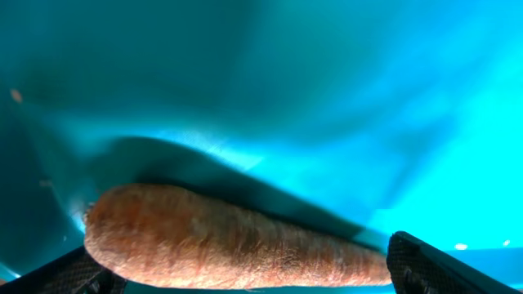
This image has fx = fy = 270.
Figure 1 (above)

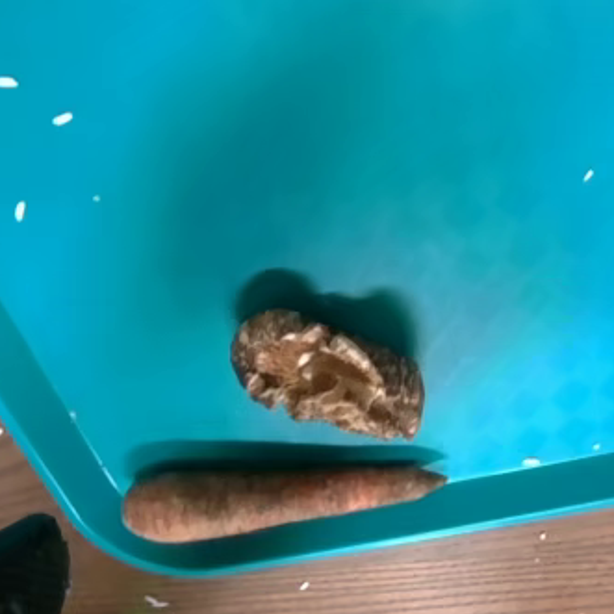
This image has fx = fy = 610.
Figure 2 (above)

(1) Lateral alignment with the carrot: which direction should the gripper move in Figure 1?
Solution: left
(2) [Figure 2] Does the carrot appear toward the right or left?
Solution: left
